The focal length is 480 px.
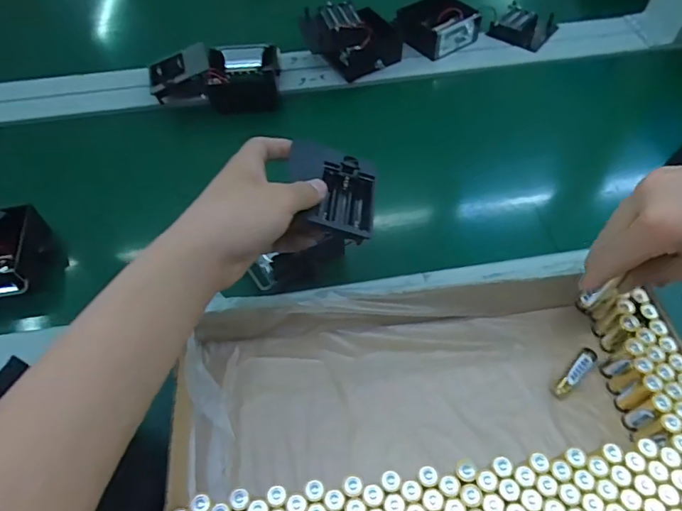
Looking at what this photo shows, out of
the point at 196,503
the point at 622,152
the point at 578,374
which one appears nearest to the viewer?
the point at 196,503

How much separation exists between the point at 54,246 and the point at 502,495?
1.549 ft

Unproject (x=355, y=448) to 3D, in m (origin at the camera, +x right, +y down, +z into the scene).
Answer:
(0.011, 0.147, 0.369)

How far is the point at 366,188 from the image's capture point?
428 millimetres

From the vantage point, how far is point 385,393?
1.264 ft

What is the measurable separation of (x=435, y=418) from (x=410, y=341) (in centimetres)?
6.4

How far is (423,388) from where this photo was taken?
385 mm

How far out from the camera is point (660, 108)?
0.816m

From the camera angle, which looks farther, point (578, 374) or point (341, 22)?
point (341, 22)

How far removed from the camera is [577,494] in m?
0.307

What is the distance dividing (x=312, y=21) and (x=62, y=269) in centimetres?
42.8

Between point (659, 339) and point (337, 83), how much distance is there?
47.7 cm

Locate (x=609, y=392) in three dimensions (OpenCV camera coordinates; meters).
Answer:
(0.215, 0.110, 0.388)

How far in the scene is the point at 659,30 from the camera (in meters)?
0.672

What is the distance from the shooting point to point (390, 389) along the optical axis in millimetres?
387

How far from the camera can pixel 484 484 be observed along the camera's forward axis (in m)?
0.311

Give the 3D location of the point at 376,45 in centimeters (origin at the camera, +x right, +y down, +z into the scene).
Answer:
(4.7, -27.7, 63.6)

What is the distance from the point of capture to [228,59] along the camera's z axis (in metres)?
0.624

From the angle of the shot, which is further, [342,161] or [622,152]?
[622,152]

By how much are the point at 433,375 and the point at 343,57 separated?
42.9 cm

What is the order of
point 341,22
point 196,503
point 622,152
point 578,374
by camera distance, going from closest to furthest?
point 196,503 < point 578,374 < point 341,22 < point 622,152

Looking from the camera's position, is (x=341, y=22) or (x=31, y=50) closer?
(x=341, y=22)

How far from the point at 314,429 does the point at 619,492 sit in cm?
21.1
